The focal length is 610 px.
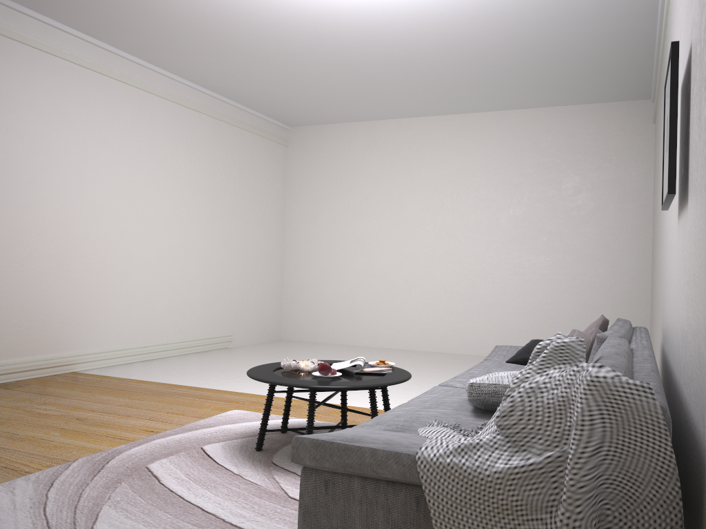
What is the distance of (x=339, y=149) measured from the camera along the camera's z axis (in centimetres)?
889

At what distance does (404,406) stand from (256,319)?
6.24 metres

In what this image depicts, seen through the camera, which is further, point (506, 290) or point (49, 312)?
point (506, 290)

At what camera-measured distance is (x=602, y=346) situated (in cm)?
274

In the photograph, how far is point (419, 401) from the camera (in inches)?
107

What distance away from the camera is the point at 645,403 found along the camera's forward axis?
1.54 metres

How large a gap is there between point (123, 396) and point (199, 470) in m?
2.06

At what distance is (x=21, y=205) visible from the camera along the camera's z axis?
17.3 ft

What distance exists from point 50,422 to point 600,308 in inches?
236

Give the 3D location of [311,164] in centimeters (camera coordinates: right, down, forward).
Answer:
(-98, -150, 907)

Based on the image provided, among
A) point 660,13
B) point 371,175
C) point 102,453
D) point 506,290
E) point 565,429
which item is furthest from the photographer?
point 371,175

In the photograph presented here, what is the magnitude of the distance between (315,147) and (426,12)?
4.21 meters

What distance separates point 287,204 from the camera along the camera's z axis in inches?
363

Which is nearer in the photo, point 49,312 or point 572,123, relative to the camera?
point 49,312

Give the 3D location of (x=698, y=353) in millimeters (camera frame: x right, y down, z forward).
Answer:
(930, 255, 1771)

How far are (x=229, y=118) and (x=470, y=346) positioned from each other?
433cm

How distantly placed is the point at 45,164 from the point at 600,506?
550 cm

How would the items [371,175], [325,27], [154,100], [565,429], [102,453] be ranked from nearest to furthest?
[565,429]
[102,453]
[325,27]
[154,100]
[371,175]

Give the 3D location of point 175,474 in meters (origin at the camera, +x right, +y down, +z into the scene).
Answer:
(-0.98, 1.01, 2.95)

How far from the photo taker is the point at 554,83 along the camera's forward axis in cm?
682

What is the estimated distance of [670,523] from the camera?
1525 millimetres

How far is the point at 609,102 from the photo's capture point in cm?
747
